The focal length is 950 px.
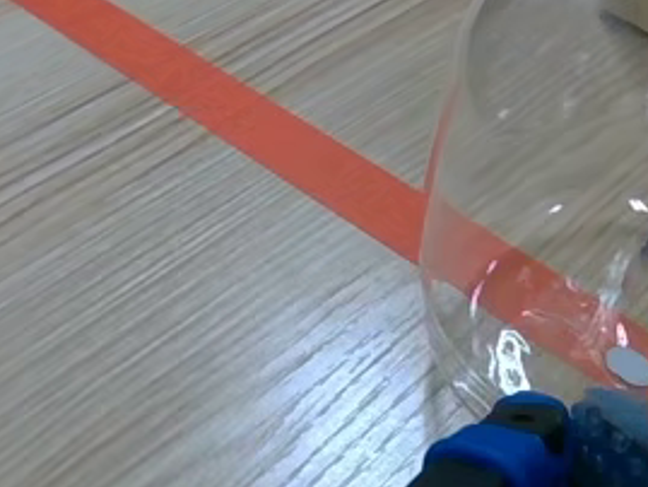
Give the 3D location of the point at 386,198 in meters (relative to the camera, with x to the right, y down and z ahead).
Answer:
(0.016, -0.011, 0.241)

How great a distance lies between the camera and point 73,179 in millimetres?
252

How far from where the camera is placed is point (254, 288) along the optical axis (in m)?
0.222

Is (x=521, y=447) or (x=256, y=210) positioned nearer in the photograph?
(x=521, y=447)

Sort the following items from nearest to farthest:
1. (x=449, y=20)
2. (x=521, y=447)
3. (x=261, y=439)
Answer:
(x=521, y=447) < (x=261, y=439) < (x=449, y=20)

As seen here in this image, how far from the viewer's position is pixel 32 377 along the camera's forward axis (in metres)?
0.208

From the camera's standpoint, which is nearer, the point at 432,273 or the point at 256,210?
the point at 432,273

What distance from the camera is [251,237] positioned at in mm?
233

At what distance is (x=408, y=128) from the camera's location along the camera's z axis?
26.0 centimetres

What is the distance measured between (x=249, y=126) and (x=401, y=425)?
0.340ft

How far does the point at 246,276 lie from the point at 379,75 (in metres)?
0.082

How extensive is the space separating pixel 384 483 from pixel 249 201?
0.287ft

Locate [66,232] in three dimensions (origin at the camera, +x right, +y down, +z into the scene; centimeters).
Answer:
(-5.9, -0.2, 23.9)

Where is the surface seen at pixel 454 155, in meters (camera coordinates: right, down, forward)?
(0.034, -0.022, 0.248)

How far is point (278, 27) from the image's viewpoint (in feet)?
0.969

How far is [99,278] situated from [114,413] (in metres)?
0.039

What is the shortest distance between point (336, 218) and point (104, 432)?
7.6 cm

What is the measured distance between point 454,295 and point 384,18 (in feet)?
0.381

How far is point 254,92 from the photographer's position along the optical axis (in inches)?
10.76

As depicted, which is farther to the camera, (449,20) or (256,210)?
(449,20)

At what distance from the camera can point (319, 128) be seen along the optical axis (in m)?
0.261

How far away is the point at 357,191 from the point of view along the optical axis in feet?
0.796

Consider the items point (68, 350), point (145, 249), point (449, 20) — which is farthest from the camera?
point (449, 20)
